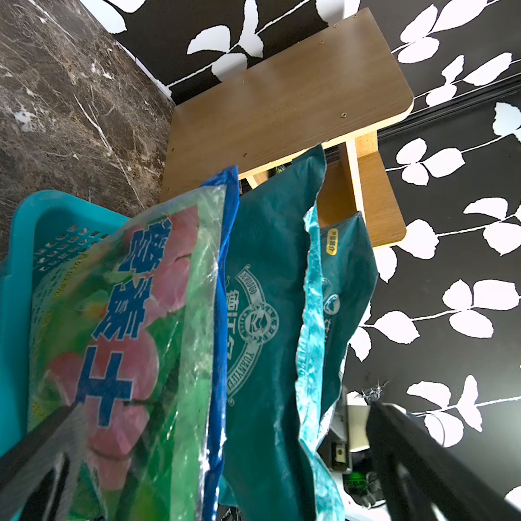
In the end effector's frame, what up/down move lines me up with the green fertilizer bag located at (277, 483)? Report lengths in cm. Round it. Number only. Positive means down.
+5
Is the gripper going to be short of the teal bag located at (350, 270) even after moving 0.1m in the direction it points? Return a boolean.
true
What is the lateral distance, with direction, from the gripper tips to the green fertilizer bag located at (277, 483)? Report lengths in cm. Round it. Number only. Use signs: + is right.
+2
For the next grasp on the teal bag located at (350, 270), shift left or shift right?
right
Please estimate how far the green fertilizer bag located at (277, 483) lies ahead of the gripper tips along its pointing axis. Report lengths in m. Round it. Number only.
0.01
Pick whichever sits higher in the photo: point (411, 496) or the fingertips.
the fingertips
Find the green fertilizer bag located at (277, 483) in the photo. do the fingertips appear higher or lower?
higher
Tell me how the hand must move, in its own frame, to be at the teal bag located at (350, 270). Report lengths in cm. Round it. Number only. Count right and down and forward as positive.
+11, +5, +17
